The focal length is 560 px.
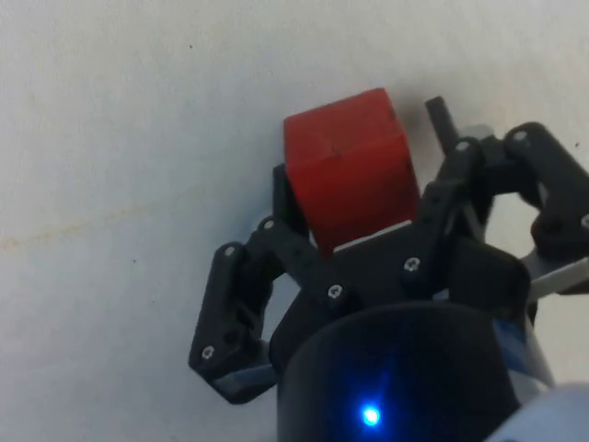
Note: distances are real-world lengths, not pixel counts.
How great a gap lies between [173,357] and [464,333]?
26.8cm

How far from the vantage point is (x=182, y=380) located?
0.364 m

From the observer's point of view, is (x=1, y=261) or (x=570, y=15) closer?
(x=570, y=15)

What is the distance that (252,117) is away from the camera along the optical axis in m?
0.260

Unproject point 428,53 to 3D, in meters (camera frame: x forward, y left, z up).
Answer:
(0.245, -0.057, 0.077)

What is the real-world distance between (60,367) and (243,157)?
0.191m

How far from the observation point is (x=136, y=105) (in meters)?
0.255

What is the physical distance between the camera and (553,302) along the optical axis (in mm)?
333

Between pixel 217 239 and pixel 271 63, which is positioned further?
pixel 217 239

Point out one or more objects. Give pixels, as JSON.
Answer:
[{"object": "cube", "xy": [348, 166]}]

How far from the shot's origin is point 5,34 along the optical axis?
236 millimetres

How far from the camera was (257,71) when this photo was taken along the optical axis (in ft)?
0.812

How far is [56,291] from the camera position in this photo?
1.042ft

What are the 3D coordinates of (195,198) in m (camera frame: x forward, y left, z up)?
(0.284, 0.051, 0.016)

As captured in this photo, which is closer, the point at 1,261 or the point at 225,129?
the point at 225,129

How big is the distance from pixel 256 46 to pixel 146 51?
0.047m

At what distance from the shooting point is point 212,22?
0.235 meters
